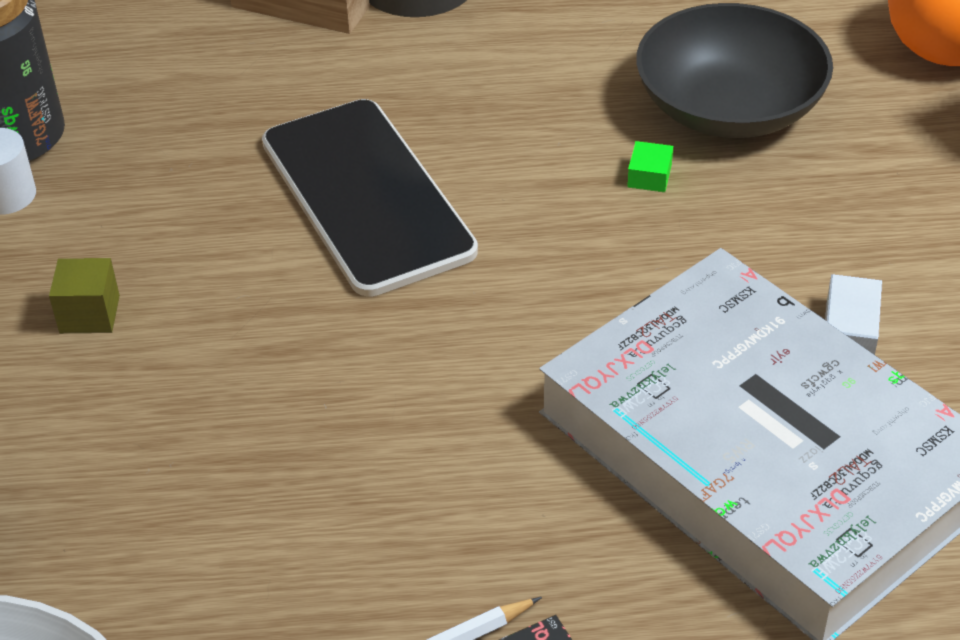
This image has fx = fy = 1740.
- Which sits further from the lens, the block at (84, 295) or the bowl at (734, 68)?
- The bowl
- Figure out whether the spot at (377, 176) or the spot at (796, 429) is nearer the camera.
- The spot at (796, 429)
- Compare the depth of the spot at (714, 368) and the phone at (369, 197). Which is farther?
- The phone at (369, 197)
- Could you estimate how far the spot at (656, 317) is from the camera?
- Approx. 0.862 metres
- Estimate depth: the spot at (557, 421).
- Approx. 0.856 metres
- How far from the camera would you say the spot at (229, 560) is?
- Approx. 0.804 metres
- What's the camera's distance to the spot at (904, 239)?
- Approx. 0.945 metres
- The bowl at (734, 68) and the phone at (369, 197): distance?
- Approx. 0.244 metres
